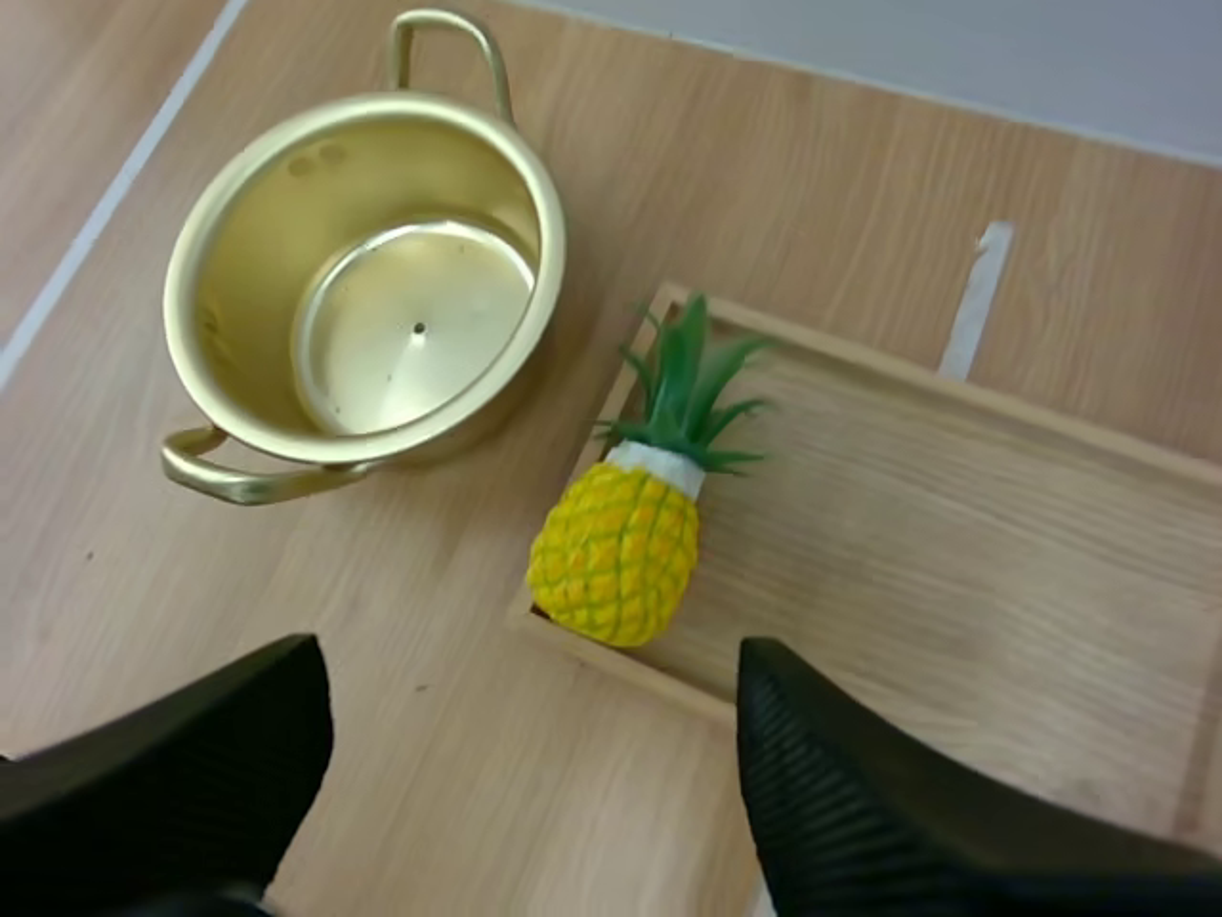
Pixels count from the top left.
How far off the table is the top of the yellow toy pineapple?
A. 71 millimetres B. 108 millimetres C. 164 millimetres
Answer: A.
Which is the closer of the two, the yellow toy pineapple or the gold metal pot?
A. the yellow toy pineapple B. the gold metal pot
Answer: A.
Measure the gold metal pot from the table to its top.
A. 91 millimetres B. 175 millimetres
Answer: A.
